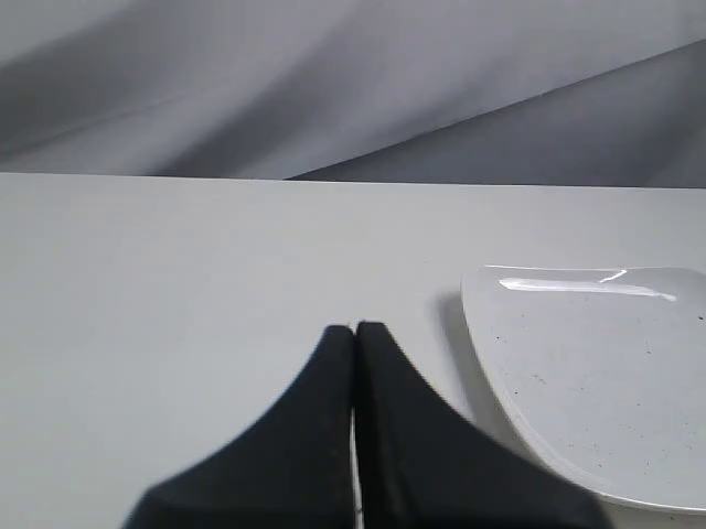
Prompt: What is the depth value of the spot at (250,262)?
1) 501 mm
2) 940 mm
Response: 1

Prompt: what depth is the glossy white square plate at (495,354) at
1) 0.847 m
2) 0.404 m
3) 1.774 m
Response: 2

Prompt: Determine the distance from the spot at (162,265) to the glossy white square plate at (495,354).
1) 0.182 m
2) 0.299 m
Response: 2

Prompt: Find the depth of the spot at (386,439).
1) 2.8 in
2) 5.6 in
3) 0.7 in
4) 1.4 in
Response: 1

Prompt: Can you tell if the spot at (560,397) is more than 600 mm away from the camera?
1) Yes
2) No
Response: 2

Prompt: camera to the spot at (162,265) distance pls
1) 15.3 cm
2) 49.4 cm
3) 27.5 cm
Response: 2

